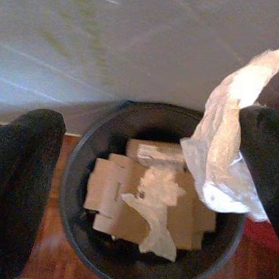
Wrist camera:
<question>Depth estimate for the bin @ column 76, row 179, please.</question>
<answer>The bin @ column 76, row 179 sits about 44.4 cm away.</answer>
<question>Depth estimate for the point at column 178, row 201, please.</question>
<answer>The point at column 178, row 201 sits about 50.5 cm away.</answer>
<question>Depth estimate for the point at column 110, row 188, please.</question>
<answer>The point at column 110, row 188 sits about 49.9 cm away.</answer>
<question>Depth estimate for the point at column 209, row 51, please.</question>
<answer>The point at column 209, row 51 sits about 26.4 cm away.</answer>
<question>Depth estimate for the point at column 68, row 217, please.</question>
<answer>The point at column 68, row 217 sits about 41.1 cm away.</answer>
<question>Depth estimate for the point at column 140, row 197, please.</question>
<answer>The point at column 140, row 197 sits about 51.0 cm away.</answer>
